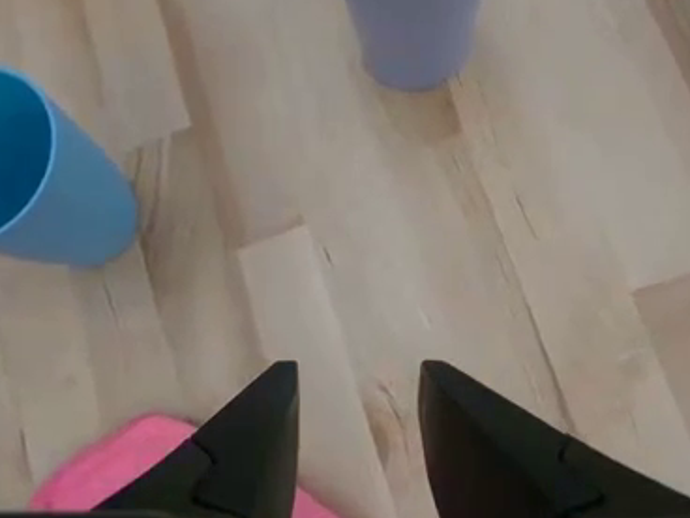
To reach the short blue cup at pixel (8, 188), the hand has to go left.
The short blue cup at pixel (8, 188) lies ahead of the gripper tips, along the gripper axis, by 0.22 m.
